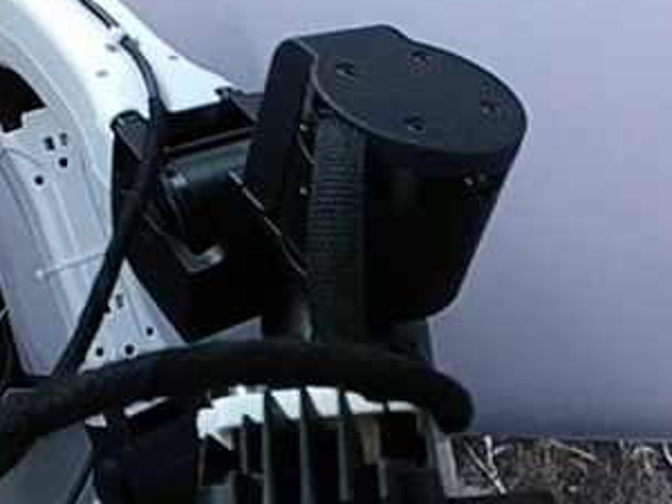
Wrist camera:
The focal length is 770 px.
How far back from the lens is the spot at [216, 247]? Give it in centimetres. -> 25 cm
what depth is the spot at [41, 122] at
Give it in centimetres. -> 43 cm
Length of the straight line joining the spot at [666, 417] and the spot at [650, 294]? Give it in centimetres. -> 14 cm
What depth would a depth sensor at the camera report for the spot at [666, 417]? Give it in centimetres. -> 67 cm
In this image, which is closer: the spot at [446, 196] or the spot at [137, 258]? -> the spot at [446, 196]
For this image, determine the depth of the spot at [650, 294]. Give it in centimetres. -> 62 cm
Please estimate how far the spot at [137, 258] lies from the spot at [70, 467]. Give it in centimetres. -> 43 cm
